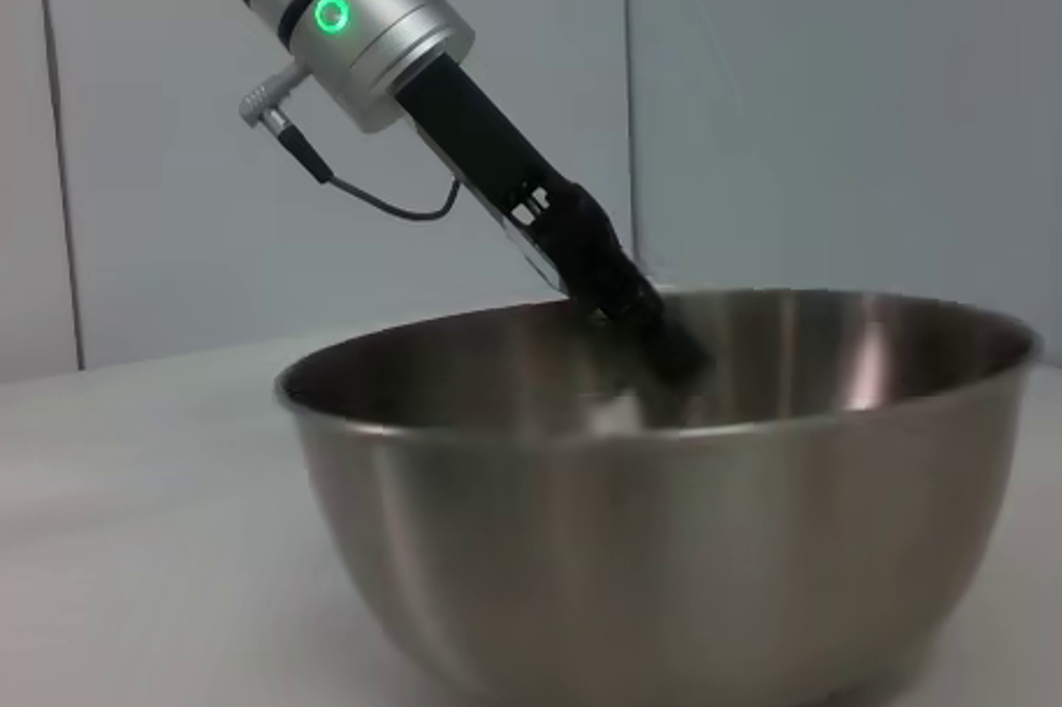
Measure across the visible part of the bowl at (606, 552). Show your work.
Real size ≈ 17.6 cm
Edge pixels: (333, 534), (1001, 489)
Size in the image = √((1001 − 333)² + (534 − 489)²) = 670 px
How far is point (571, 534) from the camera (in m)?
0.328
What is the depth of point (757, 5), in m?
0.926
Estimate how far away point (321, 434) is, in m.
0.364
